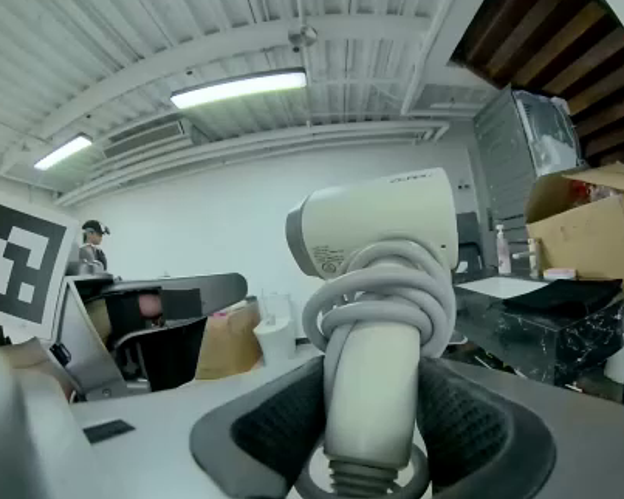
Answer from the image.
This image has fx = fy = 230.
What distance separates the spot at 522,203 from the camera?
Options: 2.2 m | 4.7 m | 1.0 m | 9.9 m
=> 1.0 m
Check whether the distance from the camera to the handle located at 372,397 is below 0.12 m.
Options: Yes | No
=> Yes
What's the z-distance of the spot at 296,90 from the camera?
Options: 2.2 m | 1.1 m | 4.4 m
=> 2.2 m
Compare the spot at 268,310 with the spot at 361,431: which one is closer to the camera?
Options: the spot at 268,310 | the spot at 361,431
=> the spot at 361,431
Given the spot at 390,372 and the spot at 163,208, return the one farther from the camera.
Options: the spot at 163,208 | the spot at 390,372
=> the spot at 163,208
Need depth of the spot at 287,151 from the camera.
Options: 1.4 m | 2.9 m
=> 2.9 m
